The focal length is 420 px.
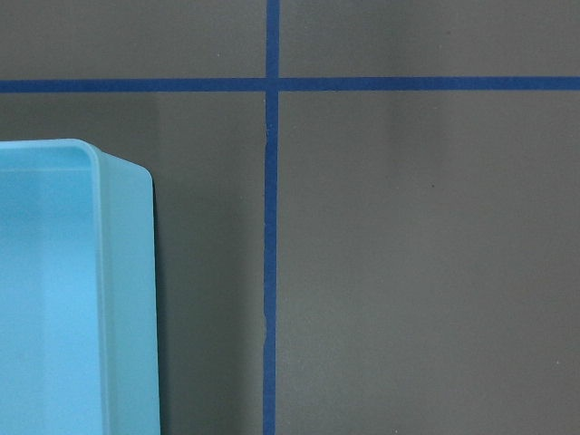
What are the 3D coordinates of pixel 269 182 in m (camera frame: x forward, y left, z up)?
(0.337, 0.017, 0.027)

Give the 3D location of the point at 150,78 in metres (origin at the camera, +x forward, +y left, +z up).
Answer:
(0.337, 0.112, 0.111)

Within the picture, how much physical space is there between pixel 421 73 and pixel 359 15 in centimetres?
6.7

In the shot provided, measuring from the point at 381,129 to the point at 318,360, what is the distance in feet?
0.637

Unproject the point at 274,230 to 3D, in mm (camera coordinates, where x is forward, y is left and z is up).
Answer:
(339, 13, -12)

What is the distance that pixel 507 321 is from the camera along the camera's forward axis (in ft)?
1.100

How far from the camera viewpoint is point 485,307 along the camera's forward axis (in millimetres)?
336

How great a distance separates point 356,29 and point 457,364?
280mm

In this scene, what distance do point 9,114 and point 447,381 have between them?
0.421 m

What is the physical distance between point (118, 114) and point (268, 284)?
184 mm

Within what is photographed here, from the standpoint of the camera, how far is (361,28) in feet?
1.076

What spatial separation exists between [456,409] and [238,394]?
0.587 feet

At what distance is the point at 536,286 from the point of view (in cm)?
33.3

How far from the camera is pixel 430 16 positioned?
0.325m

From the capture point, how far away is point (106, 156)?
0.252 meters

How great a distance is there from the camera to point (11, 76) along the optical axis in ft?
1.120

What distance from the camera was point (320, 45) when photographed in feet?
1.082

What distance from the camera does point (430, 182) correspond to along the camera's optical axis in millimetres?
332
